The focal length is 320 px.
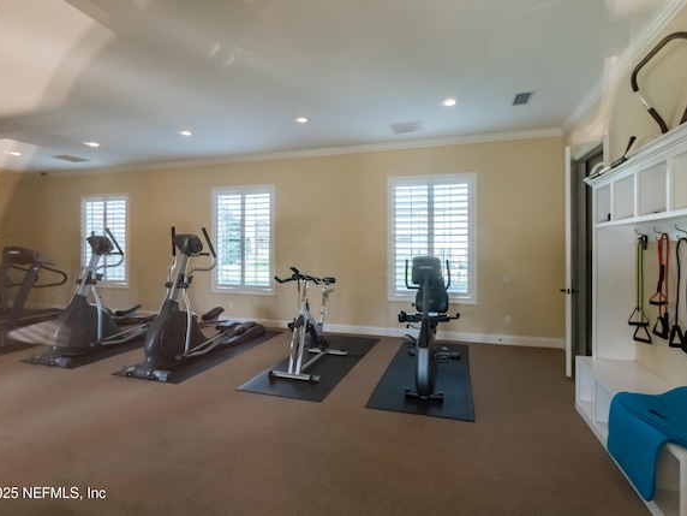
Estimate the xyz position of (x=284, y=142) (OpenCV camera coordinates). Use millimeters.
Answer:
(-850, -1680, 4757)

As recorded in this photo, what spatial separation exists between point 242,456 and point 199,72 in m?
3.01

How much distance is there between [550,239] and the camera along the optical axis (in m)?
4.09

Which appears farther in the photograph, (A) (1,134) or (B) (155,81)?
(B) (155,81)

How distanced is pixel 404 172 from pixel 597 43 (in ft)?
8.58

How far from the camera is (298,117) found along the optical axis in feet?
12.5

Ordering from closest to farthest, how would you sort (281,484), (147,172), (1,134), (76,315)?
(281,484) → (1,134) → (76,315) → (147,172)

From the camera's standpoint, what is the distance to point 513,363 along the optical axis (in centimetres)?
356

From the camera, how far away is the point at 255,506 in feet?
5.48

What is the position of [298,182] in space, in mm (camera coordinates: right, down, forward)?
(-706, -1215, 5231)

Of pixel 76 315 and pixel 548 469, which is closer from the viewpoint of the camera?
pixel 548 469

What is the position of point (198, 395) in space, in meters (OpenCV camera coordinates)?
(-1.30, 1.24, 2.99)

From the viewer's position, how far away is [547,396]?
2783 mm

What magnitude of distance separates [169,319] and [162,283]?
8.46ft

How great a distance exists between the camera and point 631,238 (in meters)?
2.37

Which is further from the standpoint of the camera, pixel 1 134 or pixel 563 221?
pixel 563 221

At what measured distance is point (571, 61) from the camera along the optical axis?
2.53 m

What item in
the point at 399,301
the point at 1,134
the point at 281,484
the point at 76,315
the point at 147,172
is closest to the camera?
the point at 281,484

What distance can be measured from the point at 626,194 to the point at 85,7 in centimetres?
382

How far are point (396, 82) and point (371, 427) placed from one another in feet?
9.56

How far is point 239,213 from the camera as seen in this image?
5.59m

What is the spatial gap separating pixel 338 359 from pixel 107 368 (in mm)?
2506

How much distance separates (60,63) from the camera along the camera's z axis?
2.72 metres
